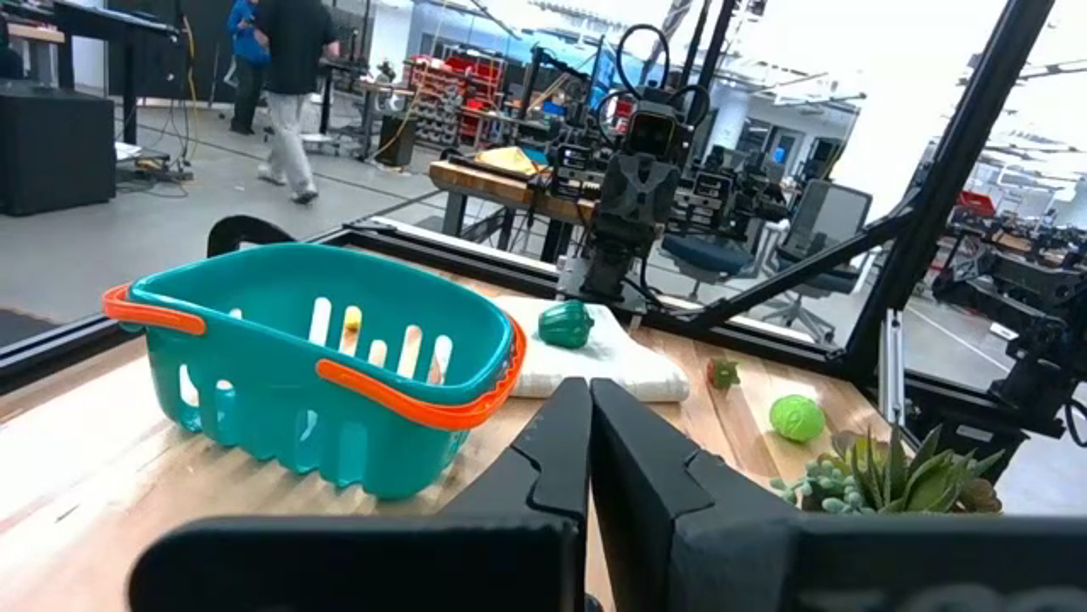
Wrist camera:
0.4 m wide hole, the teal tupperware basket pass or not
Write 1 for yes and 0 for no.
1
